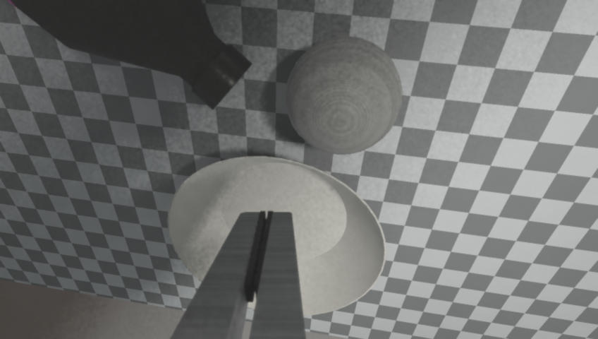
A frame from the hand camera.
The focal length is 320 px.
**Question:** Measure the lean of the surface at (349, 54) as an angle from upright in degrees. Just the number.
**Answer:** 28

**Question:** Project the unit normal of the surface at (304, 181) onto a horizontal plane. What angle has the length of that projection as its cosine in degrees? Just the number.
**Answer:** 90

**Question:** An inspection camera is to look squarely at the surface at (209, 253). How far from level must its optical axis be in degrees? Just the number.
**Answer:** 36

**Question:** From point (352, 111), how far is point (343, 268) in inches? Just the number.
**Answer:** 5.9

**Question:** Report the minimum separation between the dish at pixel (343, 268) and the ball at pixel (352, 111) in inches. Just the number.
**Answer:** 0.5

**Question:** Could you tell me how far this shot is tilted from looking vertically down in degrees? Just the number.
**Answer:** 34

